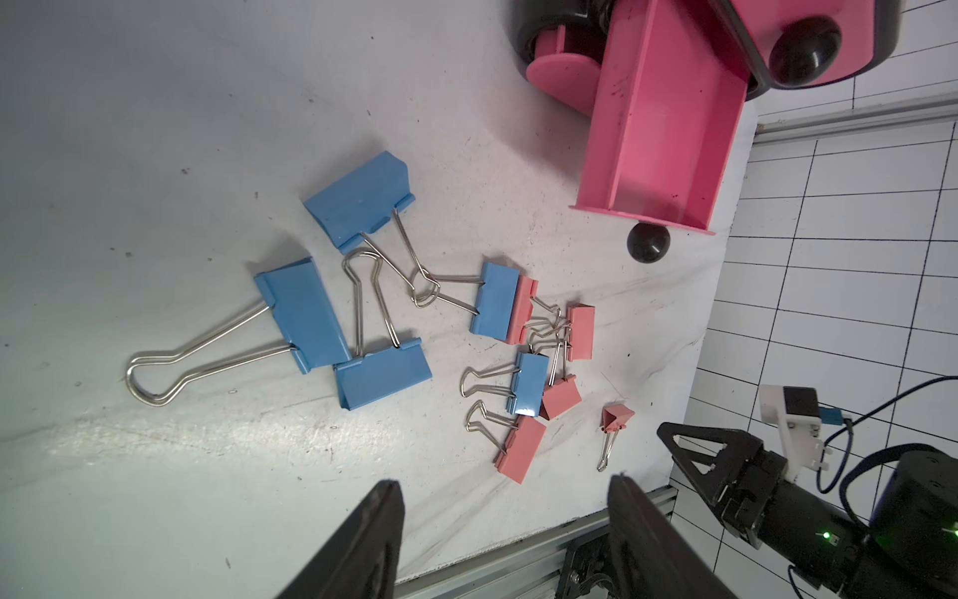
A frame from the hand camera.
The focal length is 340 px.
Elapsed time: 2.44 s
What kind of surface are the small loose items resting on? A pale, marble-look tabletop
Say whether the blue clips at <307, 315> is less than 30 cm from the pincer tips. Yep.
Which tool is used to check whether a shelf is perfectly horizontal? A spirit level
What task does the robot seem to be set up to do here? Picking up or sorting binder clips
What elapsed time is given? The elapsed time given is 2.44 s.
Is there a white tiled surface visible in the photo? Yes, there is.
